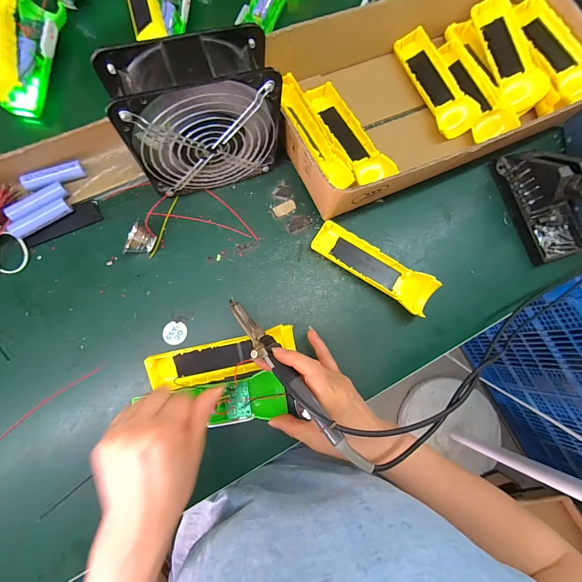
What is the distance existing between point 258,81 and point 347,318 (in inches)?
10.50

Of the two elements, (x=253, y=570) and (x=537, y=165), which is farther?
(x=537, y=165)

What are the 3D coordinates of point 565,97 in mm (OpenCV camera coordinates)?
(369, -260, 391)

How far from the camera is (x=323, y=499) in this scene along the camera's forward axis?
229mm

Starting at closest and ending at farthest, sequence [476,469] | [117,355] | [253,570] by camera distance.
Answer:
1. [253,570]
2. [117,355]
3. [476,469]

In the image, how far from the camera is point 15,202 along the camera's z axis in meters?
0.335

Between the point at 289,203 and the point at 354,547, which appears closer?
the point at 354,547

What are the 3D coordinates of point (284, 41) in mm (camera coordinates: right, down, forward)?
(-7, -301, 352)

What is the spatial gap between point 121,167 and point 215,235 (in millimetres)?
143

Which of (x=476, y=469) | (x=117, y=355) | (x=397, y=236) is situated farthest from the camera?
(x=476, y=469)

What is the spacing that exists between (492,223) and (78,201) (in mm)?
551

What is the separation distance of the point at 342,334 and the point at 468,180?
286 mm

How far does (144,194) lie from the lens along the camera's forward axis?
1.203 ft

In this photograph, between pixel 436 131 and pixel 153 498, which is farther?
pixel 436 131

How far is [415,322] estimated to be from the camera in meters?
0.370

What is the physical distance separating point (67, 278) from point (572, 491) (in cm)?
97.9

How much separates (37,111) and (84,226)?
17.4 centimetres

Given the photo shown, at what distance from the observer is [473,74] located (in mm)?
412

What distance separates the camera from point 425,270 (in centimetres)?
38.9

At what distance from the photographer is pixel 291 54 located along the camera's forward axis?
369 millimetres

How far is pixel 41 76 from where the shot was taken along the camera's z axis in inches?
14.88

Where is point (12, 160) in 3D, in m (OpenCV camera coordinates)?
(-0.303, -0.143, 0.317)

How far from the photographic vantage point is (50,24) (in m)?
0.375
